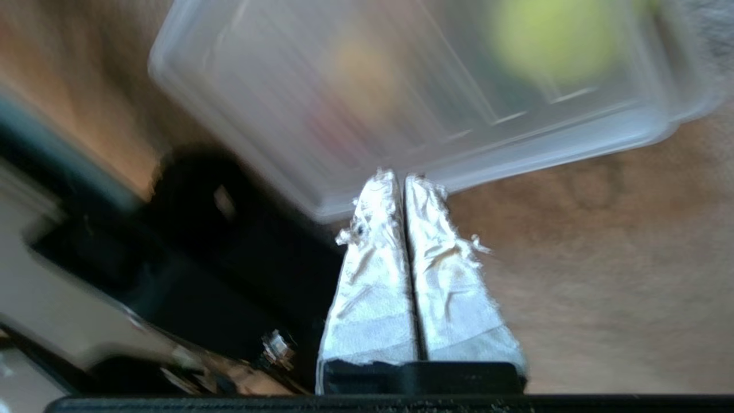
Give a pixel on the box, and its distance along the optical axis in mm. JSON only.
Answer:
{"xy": [545, 143], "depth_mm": 214}

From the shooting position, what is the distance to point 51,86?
2.188 ft

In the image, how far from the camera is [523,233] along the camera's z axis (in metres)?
0.372

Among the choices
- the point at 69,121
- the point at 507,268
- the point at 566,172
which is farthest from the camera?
the point at 69,121

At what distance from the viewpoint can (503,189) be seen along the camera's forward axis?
1.110 feet

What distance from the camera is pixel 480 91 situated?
0.219 metres

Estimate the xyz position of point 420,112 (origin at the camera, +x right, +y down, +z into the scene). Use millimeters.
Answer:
(35, -66, 251)

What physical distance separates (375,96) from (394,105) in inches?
0.59

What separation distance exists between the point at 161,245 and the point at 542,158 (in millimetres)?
435

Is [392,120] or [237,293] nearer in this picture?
[392,120]

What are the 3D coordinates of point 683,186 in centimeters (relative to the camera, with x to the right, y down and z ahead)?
(22.3, -1.7, 25.7)

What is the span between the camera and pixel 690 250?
0.294m

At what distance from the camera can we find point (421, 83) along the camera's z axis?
0.233 m

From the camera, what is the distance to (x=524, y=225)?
1.189ft

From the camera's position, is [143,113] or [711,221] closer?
[711,221]

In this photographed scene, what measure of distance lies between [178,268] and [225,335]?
94 mm

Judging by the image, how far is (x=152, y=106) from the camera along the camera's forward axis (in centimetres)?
54.2

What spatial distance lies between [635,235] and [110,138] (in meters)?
0.856
